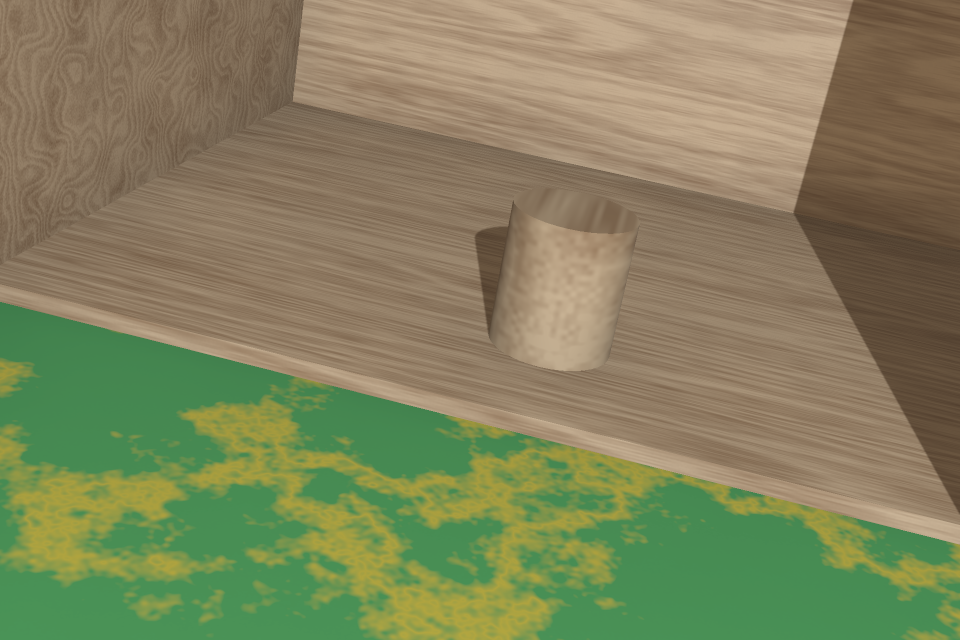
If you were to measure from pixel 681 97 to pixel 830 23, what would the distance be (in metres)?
0.077

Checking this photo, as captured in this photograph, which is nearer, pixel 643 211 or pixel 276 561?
pixel 276 561

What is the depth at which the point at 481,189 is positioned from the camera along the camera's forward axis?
56.5cm

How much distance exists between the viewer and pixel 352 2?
626 mm

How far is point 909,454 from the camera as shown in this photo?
387mm

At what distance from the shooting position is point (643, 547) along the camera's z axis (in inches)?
12.72

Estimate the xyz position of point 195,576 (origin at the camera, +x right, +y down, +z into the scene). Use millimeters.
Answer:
(-64, 58, 281)

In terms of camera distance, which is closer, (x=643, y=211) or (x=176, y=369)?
(x=176, y=369)

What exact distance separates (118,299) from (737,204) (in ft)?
1.085

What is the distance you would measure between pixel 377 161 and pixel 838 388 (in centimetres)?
24.9

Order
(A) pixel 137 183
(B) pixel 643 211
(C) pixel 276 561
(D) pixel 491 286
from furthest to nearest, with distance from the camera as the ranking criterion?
(B) pixel 643 211, (A) pixel 137 183, (D) pixel 491 286, (C) pixel 276 561

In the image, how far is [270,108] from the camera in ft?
2.034

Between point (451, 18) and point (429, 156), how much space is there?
7.4cm

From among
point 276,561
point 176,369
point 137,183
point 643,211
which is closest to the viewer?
point 276,561

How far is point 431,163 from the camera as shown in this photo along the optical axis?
590 mm

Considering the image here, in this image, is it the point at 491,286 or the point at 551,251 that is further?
the point at 491,286

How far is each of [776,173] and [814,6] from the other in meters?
0.081

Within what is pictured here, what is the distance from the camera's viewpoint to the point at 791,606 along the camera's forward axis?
310 millimetres

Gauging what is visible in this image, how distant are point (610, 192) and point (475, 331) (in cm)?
20.0

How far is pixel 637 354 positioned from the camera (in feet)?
1.387

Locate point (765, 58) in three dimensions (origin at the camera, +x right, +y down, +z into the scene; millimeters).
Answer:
(136, -125, 593)

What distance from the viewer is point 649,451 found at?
36.2 centimetres

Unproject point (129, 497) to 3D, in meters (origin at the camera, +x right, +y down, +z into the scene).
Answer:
(-0.086, 0.043, 0.305)
